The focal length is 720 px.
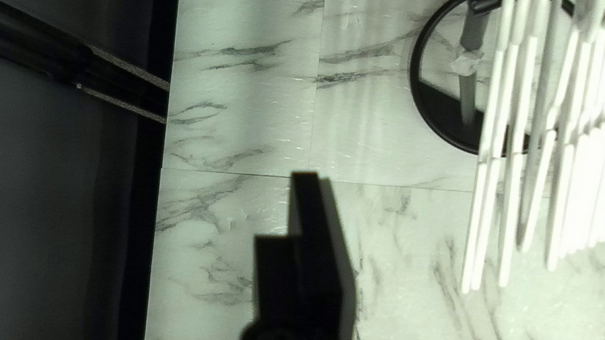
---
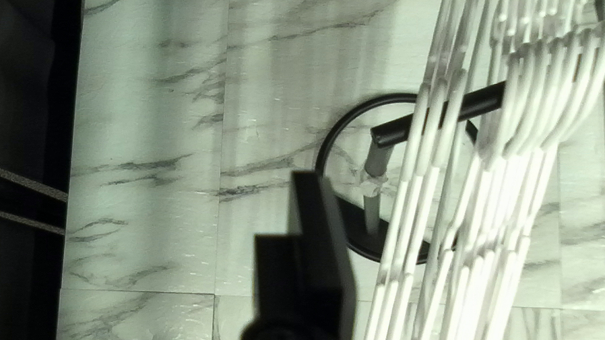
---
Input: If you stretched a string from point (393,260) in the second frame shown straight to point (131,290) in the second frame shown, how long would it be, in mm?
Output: Around 355 mm.
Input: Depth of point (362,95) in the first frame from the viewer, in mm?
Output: Close to 724 mm.
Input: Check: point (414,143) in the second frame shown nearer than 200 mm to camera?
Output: No
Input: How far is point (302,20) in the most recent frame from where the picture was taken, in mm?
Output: The depth is 740 mm.
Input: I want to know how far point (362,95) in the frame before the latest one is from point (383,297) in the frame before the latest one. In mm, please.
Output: Straight line: 193 mm.
